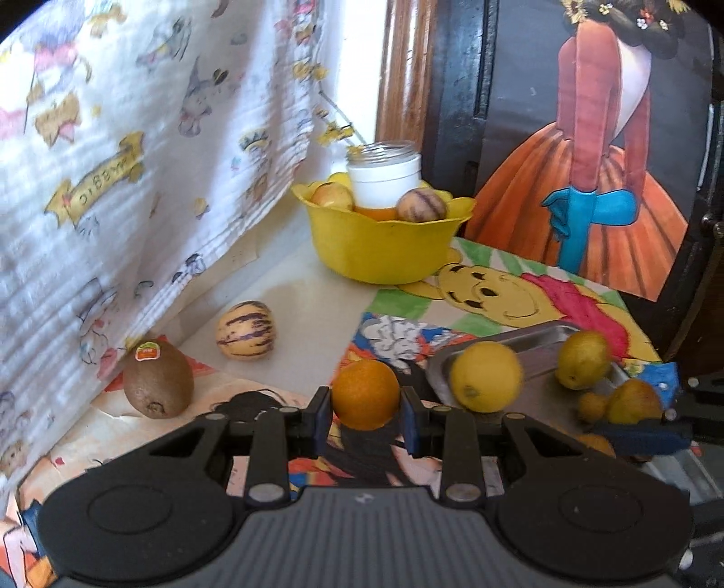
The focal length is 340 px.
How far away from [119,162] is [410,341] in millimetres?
277

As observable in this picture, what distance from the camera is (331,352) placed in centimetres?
29.3

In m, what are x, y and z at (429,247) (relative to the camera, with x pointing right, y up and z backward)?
(0.068, 0.071, -0.347)

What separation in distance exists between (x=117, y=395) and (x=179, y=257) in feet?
0.396

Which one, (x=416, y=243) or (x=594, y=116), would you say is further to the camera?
(x=594, y=116)

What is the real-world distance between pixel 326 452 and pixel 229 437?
0.133 metres

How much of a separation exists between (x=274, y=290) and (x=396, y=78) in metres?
0.358

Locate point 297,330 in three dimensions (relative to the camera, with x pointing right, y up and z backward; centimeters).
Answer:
(-6.5, -1.5, -31.4)

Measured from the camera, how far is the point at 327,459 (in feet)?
0.665

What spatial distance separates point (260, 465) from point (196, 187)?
23.8 cm

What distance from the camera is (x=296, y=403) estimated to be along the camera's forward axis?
240mm

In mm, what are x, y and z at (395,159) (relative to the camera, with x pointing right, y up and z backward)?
(31, 160, -321)

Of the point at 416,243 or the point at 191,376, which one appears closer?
the point at 191,376

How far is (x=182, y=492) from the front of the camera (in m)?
0.053

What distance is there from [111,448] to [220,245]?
0.617 ft

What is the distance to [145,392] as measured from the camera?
186mm

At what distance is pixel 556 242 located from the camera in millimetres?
677

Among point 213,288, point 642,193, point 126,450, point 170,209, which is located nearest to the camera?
point 126,450

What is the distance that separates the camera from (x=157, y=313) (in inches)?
8.56

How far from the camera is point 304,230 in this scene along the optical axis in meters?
0.471

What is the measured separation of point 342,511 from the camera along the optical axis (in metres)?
0.054

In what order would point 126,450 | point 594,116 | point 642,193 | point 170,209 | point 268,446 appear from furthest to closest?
point 642,193 > point 594,116 > point 170,209 > point 126,450 > point 268,446
